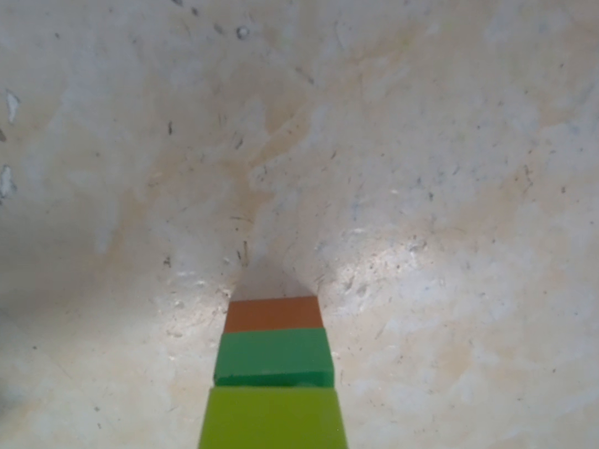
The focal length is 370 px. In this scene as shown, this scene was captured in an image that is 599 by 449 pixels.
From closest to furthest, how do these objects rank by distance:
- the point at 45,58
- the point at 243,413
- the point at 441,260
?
1. the point at 243,413
2. the point at 45,58
3. the point at 441,260

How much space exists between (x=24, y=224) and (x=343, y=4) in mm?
118

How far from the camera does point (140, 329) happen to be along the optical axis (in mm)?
132

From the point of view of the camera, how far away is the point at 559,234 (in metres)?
0.132

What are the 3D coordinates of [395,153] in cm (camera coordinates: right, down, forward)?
(3.0, -2.0, 12.0)

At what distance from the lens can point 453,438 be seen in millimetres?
157

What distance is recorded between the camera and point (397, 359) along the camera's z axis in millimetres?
142

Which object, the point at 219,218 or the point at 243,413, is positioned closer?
the point at 243,413

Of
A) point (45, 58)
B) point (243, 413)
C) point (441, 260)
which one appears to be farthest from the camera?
point (441, 260)

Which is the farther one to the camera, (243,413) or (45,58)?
(45,58)

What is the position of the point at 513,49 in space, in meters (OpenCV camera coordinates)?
(0.060, -0.046, 0.114)

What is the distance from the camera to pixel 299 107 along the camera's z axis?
0.375 ft

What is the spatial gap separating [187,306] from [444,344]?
0.319 ft

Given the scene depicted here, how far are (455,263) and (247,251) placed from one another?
7.2 centimetres

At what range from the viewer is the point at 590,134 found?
12.3 centimetres

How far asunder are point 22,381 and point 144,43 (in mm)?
126

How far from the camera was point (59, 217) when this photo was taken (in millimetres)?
118

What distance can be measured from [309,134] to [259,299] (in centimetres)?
5.5

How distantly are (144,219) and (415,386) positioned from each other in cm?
11.9

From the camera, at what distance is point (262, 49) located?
0.109 metres

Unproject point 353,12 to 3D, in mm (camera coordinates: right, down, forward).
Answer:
(15, -54, 109)

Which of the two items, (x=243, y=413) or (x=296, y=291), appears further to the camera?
(x=296, y=291)

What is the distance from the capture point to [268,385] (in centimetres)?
9.0
